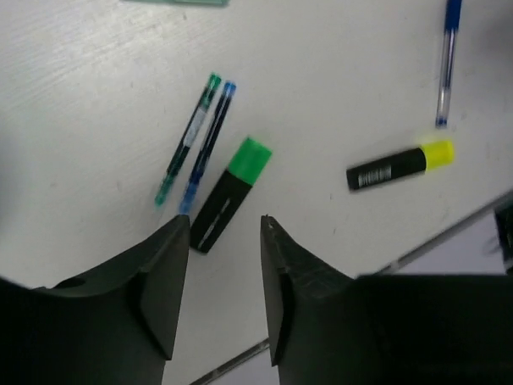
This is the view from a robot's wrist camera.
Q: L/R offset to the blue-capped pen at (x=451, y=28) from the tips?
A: right: 197 millimetres
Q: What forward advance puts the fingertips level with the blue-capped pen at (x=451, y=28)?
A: 213 millimetres
